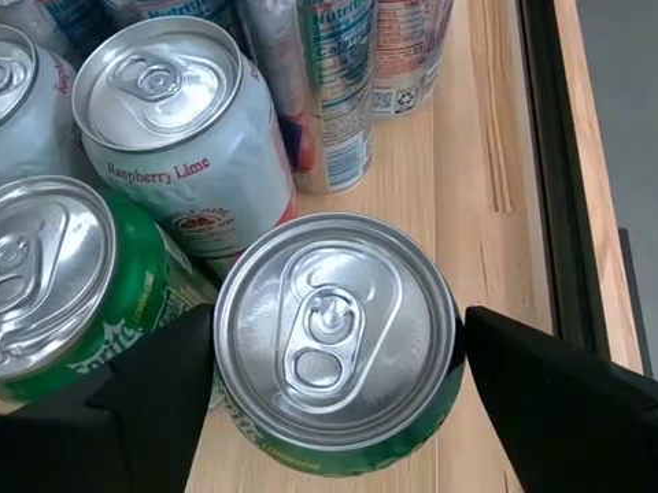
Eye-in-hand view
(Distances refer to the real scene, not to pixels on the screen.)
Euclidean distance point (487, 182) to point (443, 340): 0.225 m
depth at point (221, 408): 0.213 m
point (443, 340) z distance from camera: 0.098 m
